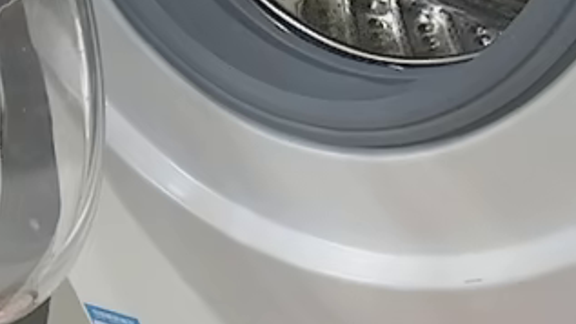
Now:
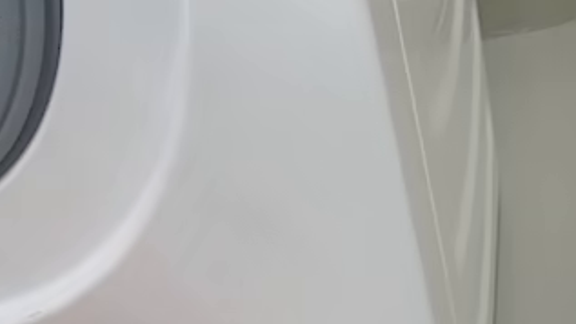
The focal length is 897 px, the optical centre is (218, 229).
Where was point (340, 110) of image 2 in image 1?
out of view
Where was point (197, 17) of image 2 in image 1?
out of view
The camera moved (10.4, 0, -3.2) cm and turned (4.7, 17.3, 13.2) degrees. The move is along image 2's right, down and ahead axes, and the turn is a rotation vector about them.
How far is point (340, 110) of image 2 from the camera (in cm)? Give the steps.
Match in image 1: out of view, so can't triangulate
Depth by eye ≈ 39.0 cm
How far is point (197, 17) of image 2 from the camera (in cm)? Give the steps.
Match in image 1: out of view, so can't triangulate
Depth by eye ≈ 38.1 cm
